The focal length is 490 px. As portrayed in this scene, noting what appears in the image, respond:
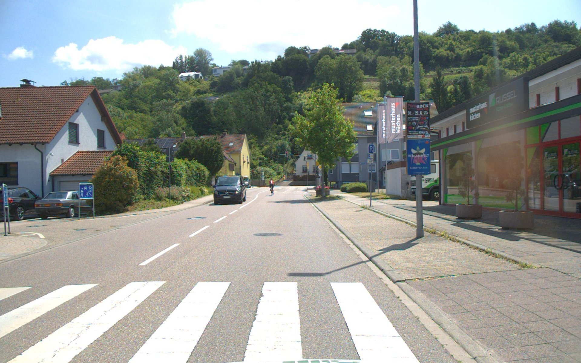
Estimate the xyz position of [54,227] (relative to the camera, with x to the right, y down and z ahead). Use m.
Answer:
(-9.09, 1.78, 18.44)

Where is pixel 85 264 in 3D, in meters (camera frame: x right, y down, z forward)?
(-3.97, 1.55, 9.22)

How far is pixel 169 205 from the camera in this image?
100ft

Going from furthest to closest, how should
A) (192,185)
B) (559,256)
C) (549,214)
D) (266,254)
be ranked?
(192,185)
(549,214)
(266,254)
(559,256)

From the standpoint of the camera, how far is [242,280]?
7492mm

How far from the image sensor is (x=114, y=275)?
8044mm

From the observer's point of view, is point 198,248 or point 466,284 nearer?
point 466,284

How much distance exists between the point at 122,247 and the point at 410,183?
2587 cm

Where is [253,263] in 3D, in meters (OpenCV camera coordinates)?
(-0.77, 1.48, 8.93)

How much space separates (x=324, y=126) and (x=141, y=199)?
14.0 metres

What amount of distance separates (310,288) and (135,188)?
22.0 m

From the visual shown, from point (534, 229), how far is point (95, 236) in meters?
12.2

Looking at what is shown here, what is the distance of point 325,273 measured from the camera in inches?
327

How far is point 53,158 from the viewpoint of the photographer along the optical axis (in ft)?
98.7

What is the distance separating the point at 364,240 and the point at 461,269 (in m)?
4.37

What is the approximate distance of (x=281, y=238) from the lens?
12812 millimetres

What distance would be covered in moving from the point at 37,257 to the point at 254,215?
11433 millimetres

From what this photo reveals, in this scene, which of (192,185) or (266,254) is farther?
(192,185)

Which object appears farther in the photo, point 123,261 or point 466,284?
point 123,261

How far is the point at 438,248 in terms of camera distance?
33.5 ft

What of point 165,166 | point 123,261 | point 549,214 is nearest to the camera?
point 123,261

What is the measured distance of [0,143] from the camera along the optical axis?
28732mm

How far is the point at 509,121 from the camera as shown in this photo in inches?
536
